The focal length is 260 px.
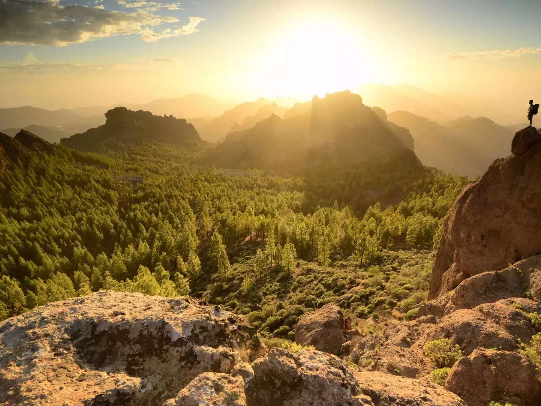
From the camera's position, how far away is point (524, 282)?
20.2 m

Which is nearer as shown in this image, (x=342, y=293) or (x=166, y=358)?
(x=166, y=358)

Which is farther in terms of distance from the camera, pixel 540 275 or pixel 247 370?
pixel 540 275

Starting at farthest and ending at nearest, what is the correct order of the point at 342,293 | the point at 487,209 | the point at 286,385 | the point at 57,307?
the point at 342,293 → the point at 487,209 → the point at 57,307 → the point at 286,385

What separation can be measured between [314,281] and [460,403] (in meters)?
51.5

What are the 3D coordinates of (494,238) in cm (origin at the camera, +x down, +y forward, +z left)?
(362, 2598, -2296)

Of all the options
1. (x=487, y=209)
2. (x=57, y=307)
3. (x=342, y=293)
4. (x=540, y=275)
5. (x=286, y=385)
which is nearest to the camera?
(x=286, y=385)

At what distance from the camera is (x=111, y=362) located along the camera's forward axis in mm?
10321

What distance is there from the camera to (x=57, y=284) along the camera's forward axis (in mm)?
61235

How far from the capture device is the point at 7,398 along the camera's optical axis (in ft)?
28.1

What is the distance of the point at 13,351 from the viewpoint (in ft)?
32.9

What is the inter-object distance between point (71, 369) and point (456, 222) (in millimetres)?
36438

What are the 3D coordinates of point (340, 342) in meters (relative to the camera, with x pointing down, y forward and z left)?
(17.71, 32.82, -8.92)

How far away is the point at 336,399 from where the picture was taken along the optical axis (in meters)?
9.08

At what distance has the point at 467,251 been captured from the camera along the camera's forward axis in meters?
27.9

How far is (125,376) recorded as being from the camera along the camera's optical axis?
376 inches

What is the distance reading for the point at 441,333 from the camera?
1792 cm

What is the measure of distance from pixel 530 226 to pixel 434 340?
16.1m

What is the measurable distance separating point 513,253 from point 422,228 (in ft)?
189

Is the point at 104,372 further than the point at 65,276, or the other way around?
the point at 65,276

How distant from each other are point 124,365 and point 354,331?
1274 inches

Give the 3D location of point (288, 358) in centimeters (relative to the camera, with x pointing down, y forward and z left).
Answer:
(615, 1027, -74)

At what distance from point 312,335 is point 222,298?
35.3 metres
